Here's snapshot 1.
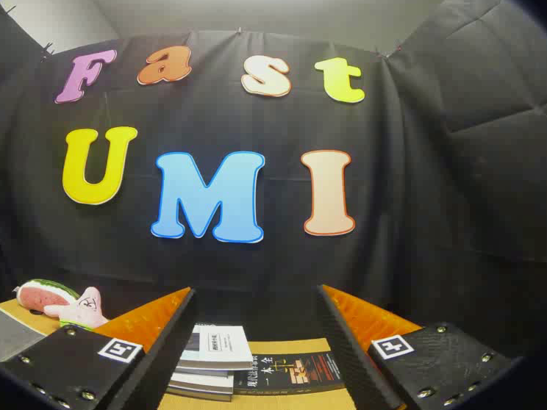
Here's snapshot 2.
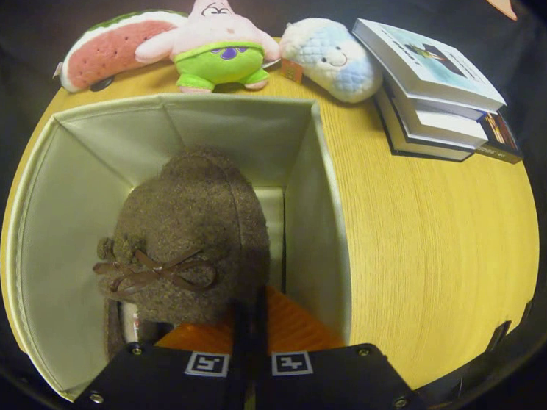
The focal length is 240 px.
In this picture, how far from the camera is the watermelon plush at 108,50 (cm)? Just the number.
24.7
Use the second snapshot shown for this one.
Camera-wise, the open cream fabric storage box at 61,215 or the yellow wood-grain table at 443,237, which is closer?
open cream fabric storage box
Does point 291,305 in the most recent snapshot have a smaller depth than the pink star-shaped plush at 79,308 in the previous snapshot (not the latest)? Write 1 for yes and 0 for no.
1
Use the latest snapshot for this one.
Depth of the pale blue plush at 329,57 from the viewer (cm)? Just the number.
26.9
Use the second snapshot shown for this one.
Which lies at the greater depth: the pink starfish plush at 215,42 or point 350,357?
pink starfish plush at 215,42
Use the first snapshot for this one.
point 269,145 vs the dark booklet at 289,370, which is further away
point 269,145
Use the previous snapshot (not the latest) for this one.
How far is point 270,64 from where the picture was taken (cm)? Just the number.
80.8
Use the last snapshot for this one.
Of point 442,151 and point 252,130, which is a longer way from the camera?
point 442,151
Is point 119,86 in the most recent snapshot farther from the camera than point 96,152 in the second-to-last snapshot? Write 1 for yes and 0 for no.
0
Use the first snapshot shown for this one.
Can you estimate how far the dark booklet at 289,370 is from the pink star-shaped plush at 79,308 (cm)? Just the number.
57.3
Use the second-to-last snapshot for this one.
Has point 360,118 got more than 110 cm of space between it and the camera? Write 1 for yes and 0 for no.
0
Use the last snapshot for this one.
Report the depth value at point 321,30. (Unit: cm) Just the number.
25.8
